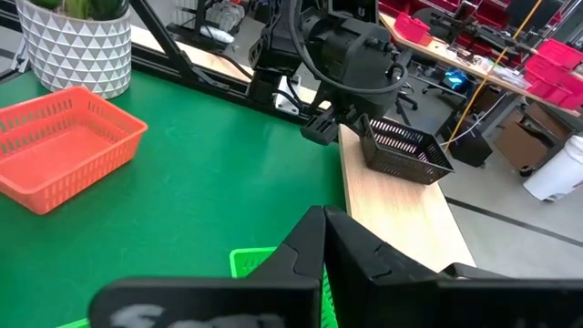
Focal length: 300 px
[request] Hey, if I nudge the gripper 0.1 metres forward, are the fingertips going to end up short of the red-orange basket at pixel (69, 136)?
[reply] Yes
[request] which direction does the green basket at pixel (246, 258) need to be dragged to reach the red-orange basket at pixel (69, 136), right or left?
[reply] Left
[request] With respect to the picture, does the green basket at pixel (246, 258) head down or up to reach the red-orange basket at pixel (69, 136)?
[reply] Up
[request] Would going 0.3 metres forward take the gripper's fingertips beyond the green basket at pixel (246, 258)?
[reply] Yes
